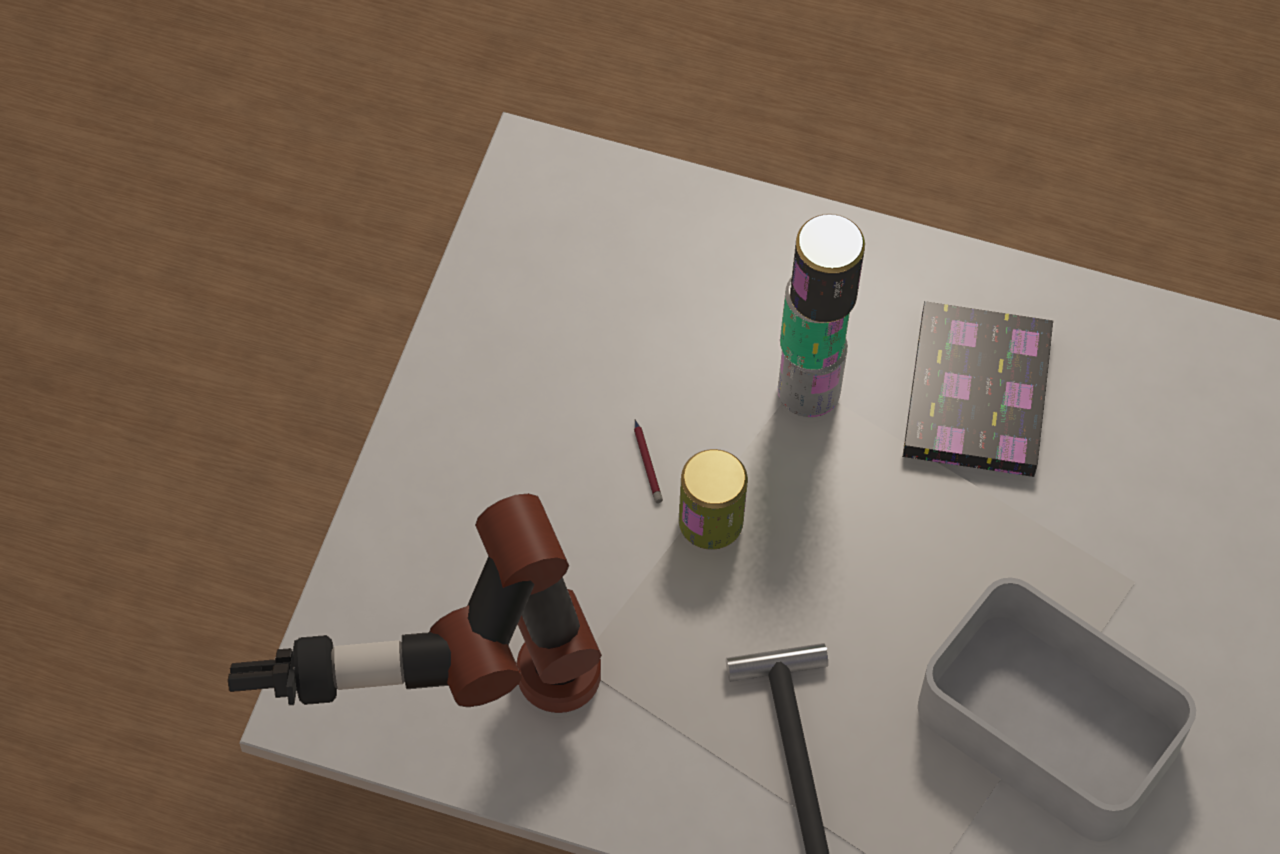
Of point column 1224, row 202 and the hammer seen at column 790, row 726, the camera is farther from point column 1224, row 202.
Measured from the camera, point column 312, row 205 is 14.5ft away.
A string stretched from the bin seen at column 1055, row 708 to point column 102, row 447 would measure 5.9ft.
The range from the camera to the bin seen at column 1055, row 708 is 9.8ft.
Comparing point column 102, row 447 and point column 1041, row 761, the more distant object is point column 102, row 447.
